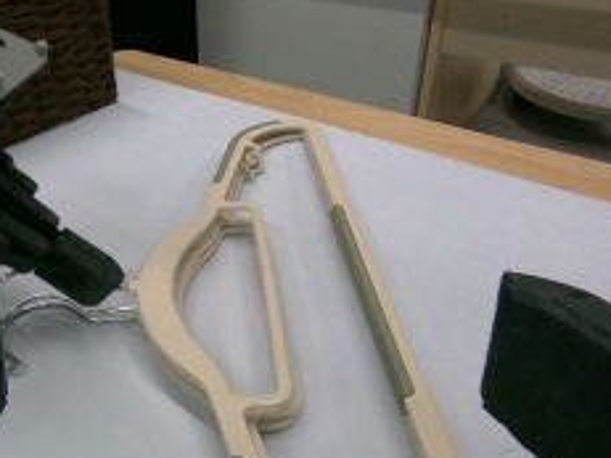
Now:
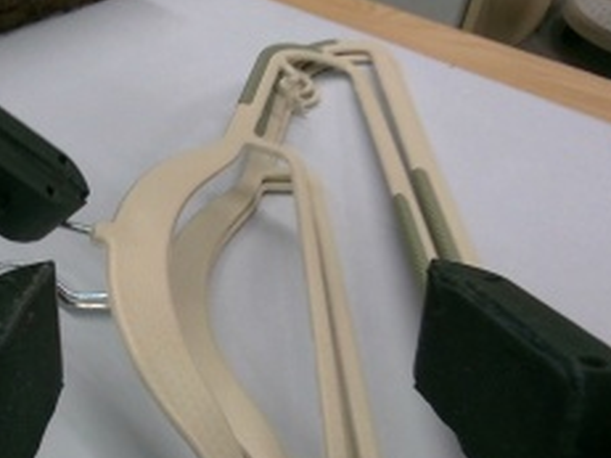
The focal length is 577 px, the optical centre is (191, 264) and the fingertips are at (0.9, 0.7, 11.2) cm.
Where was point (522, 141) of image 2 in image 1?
[417, 183]
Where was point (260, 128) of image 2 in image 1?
[227, 194]
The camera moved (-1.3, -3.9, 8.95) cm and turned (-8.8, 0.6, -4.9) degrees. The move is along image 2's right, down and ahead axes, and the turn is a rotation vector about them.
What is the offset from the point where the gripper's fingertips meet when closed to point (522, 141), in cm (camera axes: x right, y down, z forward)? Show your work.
Match in image 1: (417, 183)
Lens distortion: small
With the camera's turn undone = (417, 183) rotated by (8.8, -0.6, 4.9) degrees = (427, 111)
Disparity in x = 427 − 522 = -95 px
Pixels from centre = 427 − 191 = 236 px
Depth = (focal length × move right − pixels from centre × move ahead) ÷ disparity = (577 × (-1.3) − 236 × 8.95) ÷ (-95) = (-750.1 − 2112.2) ÷ (-95) = -2862.3 ÷ (-95) = 30.1 cm
Right of the camera ≈ 17.4 cm
Down from the camera ≈ -6.5 cm
From the fingertips = (right, down, depth) − fingertips = (17.4, -6.5, 30.1) − (0.9, 0.7, 11.2) = (16.5, -7.2, 18.9) cm
If I closed now, would that point be between the fingertips? no
